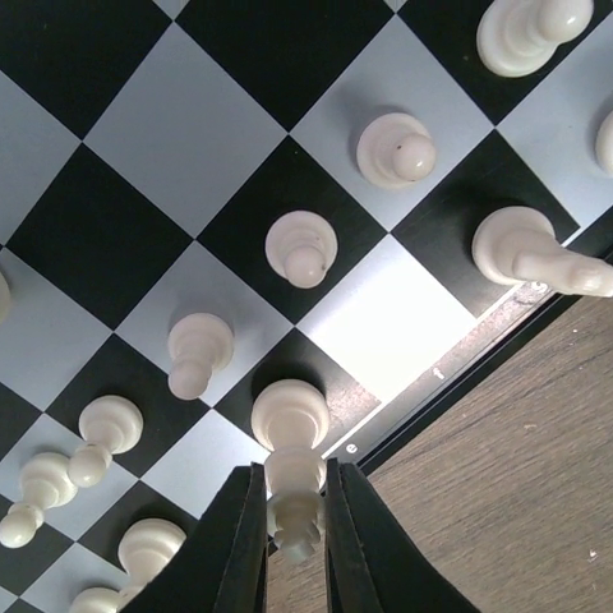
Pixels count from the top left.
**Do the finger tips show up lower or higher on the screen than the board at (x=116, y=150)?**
lower

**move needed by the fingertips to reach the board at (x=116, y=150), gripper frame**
left: 3.9 centimetres, up: 5.8 centimetres, forward: 4.1 centimetres

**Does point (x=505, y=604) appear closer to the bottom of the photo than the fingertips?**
yes

